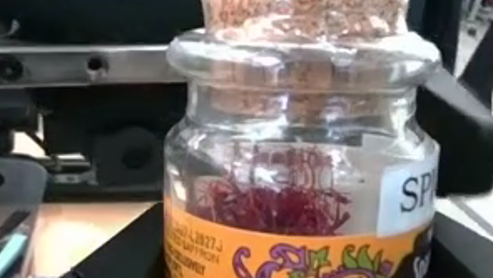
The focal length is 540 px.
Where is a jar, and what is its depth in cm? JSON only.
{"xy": [303, 156], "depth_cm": 6.9}
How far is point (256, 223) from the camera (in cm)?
7.0
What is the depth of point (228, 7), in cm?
7.2
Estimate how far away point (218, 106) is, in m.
0.07
